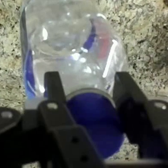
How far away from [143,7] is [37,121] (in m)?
0.42

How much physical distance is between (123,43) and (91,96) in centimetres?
39.0

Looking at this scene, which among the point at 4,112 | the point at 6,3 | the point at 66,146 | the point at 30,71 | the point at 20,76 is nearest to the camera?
the point at 66,146

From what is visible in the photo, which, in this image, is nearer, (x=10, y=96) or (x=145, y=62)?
(x=10, y=96)

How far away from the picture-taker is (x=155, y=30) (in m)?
0.54

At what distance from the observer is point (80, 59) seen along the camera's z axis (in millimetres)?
181

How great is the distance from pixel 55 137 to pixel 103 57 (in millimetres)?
92

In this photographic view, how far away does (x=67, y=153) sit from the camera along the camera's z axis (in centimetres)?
9.3

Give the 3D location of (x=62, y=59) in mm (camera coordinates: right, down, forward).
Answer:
(-13, -14, 181)

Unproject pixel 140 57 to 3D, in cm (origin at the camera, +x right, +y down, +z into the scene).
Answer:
(9.4, -4.5, 55.8)

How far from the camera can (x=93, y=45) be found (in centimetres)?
18.8

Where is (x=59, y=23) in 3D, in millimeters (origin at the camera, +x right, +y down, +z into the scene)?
(-16, -39, 201)

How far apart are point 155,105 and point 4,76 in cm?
40.3

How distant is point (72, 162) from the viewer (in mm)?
89

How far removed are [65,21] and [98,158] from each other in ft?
0.42

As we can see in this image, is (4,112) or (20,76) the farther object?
(20,76)

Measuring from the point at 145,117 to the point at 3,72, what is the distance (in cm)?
41.2

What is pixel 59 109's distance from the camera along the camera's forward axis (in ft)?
0.42

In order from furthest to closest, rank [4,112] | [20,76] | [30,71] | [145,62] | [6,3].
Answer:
1. [145,62]
2. [20,76]
3. [6,3]
4. [30,71]
5. [4,112]

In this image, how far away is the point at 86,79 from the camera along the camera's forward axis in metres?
0.17

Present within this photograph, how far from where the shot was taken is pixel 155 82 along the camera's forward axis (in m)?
0.59

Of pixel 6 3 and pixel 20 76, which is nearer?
pixel 6 3

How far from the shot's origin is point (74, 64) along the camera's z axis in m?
0.18
